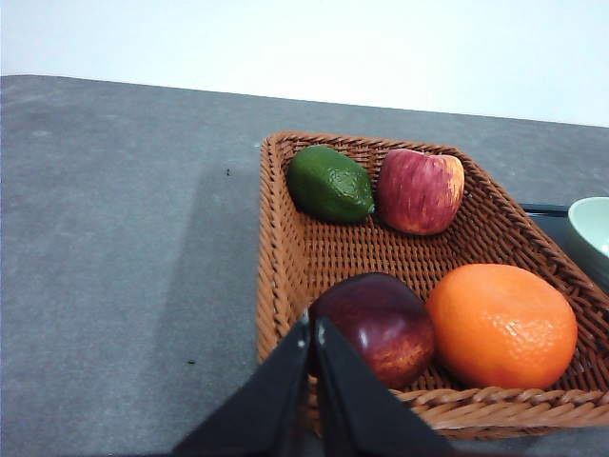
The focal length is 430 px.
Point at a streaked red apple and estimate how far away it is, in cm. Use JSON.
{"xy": [419, 189], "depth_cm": 33.7}
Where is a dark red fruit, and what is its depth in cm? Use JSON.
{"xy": [375, 327], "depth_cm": 19.9}
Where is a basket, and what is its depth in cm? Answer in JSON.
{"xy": [270, 247], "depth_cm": 24.5}
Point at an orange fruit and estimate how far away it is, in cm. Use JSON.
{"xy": [501, 326], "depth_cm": 21.3}
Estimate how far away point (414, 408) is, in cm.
16.8
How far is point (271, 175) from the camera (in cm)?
32.2
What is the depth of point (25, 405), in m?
0.217
